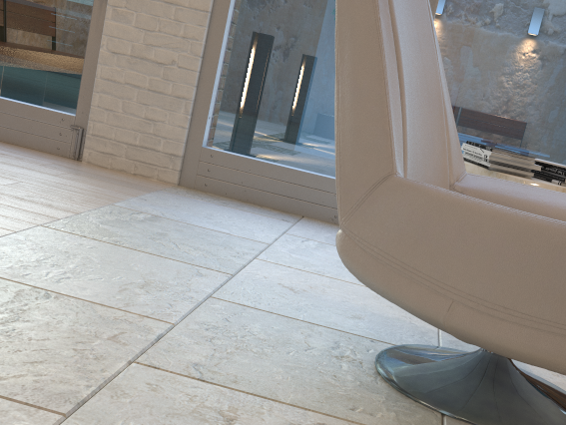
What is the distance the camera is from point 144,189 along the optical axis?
14.1 ft

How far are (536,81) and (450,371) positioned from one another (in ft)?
8.48

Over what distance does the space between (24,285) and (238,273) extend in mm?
862

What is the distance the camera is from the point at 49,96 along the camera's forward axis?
4794 millimetres

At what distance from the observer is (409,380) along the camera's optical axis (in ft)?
6.93

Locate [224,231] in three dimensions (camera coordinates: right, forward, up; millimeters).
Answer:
(-246, 3645, -84)

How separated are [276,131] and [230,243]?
4.34 feet

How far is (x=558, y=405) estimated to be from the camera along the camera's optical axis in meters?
2.14

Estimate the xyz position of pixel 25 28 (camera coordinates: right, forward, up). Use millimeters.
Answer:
(-1375, 4774, 972)

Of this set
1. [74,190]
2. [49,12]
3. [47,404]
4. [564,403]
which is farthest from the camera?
[49,12]

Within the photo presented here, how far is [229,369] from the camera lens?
197 centimetres

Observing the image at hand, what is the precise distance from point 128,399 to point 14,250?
1075 mm

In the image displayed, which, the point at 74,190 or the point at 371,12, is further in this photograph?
the point at 74,190

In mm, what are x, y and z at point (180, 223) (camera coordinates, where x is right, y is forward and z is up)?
(-424, 3602, -50)

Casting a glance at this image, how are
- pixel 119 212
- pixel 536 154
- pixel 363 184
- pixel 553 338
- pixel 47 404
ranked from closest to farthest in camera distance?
pixel 47 404 → pixel 553 338 → pixel 363 184 → pixel 119 212 → pixel 536 154

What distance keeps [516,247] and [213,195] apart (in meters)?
3.01

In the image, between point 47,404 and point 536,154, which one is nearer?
point 47,404

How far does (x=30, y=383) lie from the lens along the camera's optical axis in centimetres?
164

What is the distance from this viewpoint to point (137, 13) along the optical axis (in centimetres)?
457

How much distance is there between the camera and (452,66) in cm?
444

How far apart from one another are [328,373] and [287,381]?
0.16m

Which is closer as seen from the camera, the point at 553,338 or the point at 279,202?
the point at 553,338

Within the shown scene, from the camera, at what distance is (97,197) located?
3.79m
